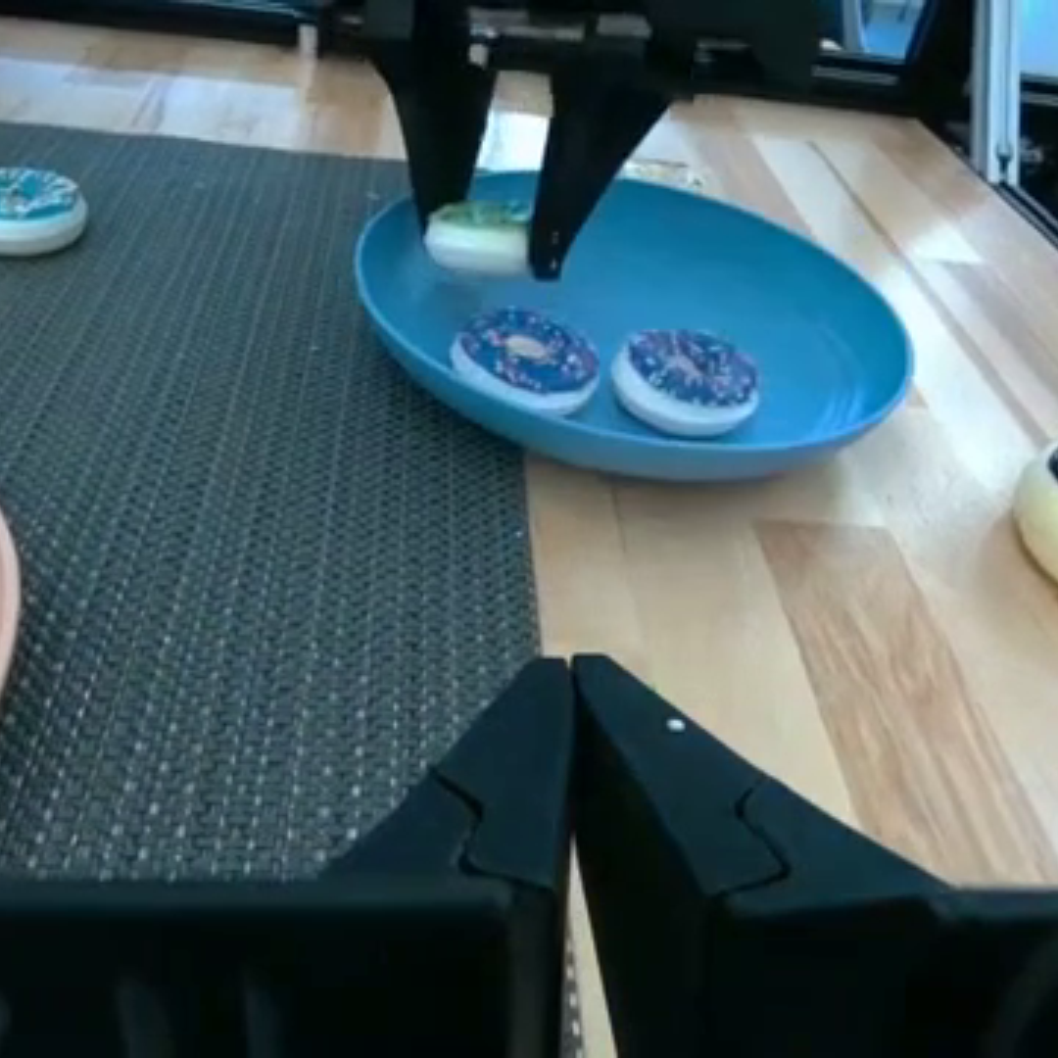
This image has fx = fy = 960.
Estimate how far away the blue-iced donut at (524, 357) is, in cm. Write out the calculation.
True size ~ 4.6 cm
Edge pixels: (466, 329), (593, 392)
Size in pixels = sqrt((593 - 466)**2 + (392 - 329)**2) = 142 px
Depth = focal length * true size / size in pixels = 960 * 4.6 / 142 = 31.1 cm
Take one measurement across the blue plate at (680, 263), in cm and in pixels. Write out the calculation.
True size ~ 18.2 cm
Edge pixels: (355, 272), (906, 382)
Size in pixels = sqrt((906 - 355)**2 + (382 - 272)**2) = 562 px
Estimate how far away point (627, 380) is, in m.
0.304
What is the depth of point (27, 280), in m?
0.331
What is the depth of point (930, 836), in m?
0.209
